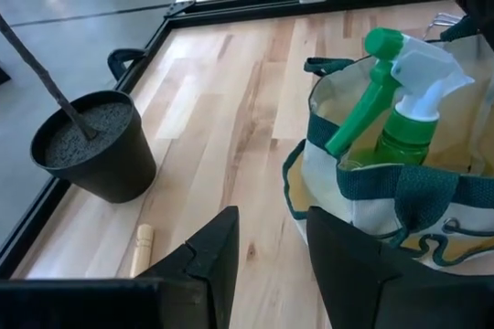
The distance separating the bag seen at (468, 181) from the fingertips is 11.9 cm.
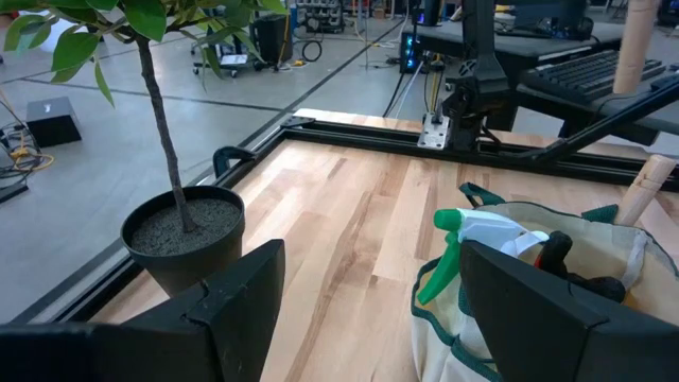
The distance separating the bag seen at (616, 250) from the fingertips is 27.4 cm.
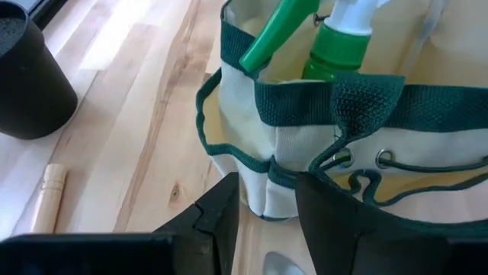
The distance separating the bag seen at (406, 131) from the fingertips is 6.8 cm.
